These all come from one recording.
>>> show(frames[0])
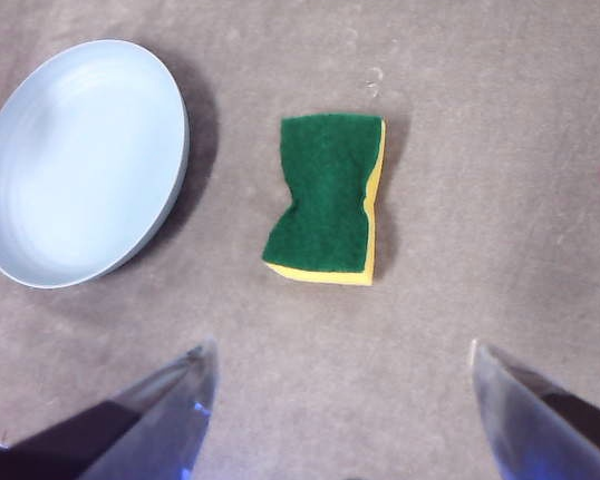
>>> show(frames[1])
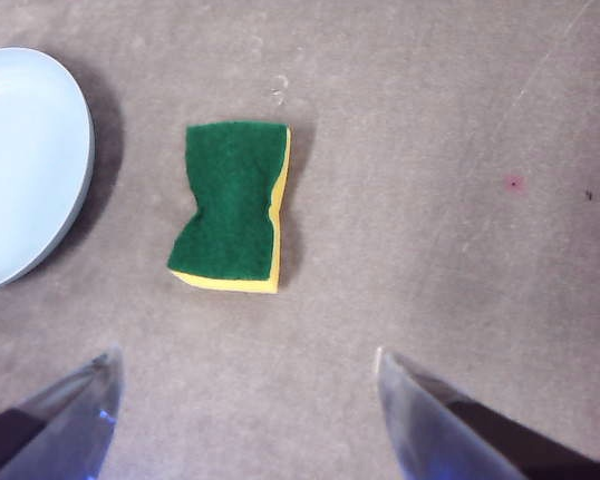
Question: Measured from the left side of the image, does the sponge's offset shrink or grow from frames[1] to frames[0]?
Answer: Grow

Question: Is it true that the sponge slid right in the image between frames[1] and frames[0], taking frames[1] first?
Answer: Yes

